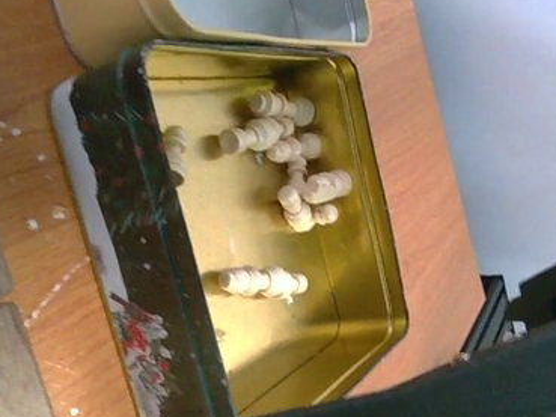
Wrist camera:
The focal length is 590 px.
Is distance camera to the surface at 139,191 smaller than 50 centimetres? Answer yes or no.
Yes

